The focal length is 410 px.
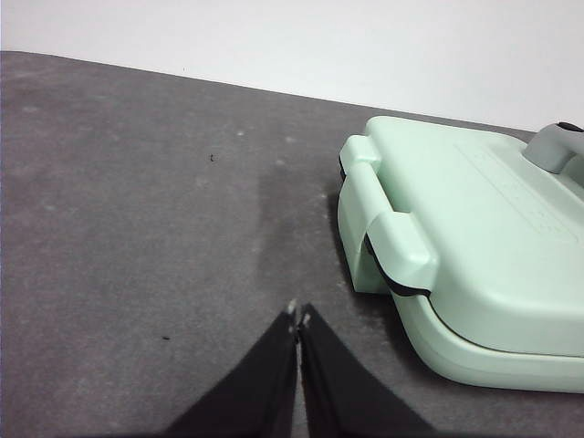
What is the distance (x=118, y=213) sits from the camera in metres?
0.341

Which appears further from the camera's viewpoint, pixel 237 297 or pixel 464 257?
pixel 237 297

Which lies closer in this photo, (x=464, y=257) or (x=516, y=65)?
(x=464, y=257)

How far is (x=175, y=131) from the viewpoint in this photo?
49.3cm

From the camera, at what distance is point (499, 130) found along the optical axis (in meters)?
0.737

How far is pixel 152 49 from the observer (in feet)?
2.119

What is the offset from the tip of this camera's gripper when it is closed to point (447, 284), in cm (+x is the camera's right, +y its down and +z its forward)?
(7.7, 0.4, 9.5)

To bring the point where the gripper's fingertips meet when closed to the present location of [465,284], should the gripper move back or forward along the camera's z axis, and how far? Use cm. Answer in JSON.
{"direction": "forward", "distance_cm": 8.9}

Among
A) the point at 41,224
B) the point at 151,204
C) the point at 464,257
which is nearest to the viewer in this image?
the point at 464,257

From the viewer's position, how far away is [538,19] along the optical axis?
0.663 metres

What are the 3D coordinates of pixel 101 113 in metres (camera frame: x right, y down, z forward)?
(-0.235, -0.126, 0.497)

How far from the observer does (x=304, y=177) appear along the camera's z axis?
0.455m

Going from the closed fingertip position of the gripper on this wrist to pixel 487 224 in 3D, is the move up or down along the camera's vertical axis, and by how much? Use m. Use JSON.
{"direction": "up", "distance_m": 0.026}

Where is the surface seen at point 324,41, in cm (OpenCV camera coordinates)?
(4.0, -28.2, 66.0)

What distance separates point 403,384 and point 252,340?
0.096m

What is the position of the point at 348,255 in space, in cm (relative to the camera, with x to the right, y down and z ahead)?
(3.8, 2.9, 32.3)

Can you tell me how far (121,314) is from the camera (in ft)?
0.846

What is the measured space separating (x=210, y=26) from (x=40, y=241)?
460mm

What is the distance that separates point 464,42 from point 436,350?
60.9 centimetres

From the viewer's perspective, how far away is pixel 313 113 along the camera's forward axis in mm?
636

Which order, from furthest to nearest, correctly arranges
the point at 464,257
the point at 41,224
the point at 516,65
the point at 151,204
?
1. the point at 516,65
2. the point at 151,204
3. the point at 41,224
4. the point at 464,257

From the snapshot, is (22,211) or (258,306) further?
(22,211)

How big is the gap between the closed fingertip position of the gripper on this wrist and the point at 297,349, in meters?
0.014

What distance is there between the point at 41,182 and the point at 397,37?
0.552m

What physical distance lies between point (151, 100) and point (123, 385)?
43.4 centimetres

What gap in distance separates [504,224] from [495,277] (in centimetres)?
5.5

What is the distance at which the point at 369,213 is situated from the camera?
0.282 metres
